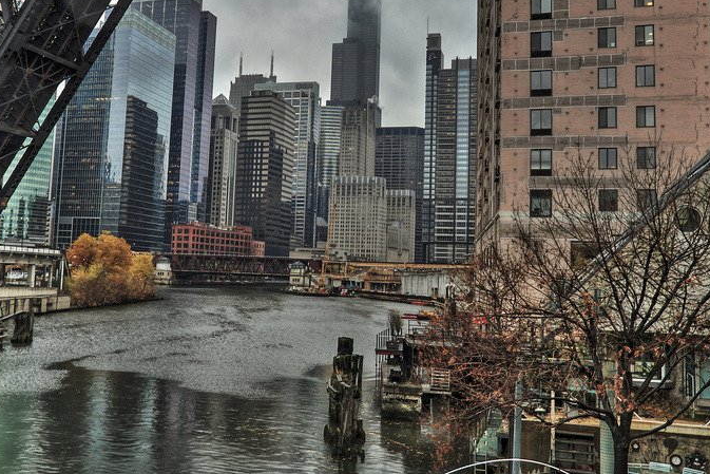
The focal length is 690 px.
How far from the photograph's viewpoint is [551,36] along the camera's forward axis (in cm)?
4260

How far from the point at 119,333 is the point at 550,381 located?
174 feet

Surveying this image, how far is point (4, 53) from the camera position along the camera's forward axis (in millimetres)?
33208

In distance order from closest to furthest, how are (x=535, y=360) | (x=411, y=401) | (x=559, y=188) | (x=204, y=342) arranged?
(x=535, y=360)
(x=411, y=401)
(x=559, y=188)
(x=204, y=342)

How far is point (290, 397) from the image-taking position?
38124mm

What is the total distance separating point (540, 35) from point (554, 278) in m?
29.2

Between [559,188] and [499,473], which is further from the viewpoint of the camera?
[559,188]

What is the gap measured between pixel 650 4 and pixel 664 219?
26807 millimetres

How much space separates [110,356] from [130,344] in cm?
704

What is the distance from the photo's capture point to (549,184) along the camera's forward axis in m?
42.0

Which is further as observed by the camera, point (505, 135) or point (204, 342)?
point (204, 342)

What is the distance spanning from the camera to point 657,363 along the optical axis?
1613cm

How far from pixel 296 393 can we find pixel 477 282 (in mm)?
11916

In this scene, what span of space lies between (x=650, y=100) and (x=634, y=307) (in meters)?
28.1

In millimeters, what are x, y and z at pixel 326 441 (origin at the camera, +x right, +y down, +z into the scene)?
(-1193, 8239, 28591)

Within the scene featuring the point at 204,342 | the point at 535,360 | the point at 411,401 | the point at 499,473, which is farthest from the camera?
the point at 204,342

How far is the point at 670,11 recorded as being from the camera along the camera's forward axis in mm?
40880

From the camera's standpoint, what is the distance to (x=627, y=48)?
136 ft

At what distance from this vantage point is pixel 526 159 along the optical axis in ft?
140

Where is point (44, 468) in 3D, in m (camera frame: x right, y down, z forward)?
(-10.36, 7.69, 23.00)

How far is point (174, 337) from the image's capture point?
64.0 meters

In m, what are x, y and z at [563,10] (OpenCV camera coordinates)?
(12.70, -13.86, 42.46)

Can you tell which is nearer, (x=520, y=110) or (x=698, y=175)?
(x=698, y=175)
